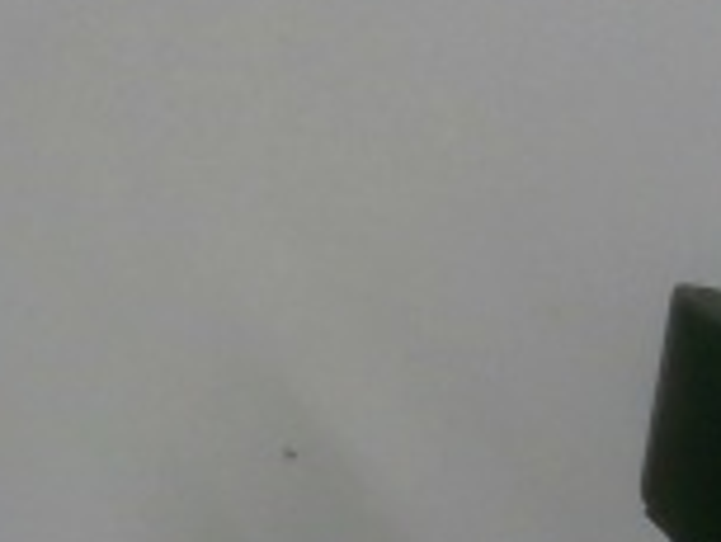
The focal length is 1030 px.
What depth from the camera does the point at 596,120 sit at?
0.25 metres

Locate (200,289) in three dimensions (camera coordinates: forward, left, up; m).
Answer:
(0.217, 0.035, -0.004)

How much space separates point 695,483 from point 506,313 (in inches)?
4.72

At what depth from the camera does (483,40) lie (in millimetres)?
268

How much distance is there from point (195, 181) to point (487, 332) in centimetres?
7.5

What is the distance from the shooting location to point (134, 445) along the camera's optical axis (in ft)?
0.64

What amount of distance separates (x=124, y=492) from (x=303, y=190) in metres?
0.08

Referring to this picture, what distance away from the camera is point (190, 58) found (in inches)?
10.24

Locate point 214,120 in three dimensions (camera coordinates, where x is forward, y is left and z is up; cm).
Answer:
(24.8, 3.6, 3.7)

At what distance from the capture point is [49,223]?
226 mm

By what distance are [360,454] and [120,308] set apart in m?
0.06

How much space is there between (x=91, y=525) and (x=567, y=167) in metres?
0.13

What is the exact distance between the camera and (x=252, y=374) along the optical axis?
20.6cm

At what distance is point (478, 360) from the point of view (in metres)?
0.21

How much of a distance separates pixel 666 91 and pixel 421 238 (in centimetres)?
7.6

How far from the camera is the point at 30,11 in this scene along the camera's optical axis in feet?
0.88

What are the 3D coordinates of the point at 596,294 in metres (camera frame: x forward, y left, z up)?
(0.222, -0.047, -0.005)

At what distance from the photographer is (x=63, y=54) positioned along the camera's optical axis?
0.849 feet
